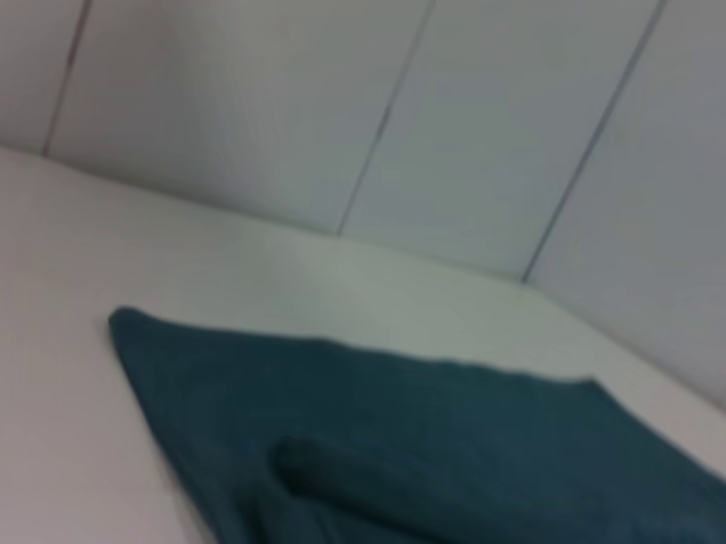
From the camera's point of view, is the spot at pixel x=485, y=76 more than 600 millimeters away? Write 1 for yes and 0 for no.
1
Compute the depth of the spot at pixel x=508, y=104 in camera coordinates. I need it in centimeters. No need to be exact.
106
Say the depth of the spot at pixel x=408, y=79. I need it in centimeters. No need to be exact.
97
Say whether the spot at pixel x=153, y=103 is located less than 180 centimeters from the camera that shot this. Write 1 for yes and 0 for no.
1
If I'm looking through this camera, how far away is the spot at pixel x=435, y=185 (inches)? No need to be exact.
42
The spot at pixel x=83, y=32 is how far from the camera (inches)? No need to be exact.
31
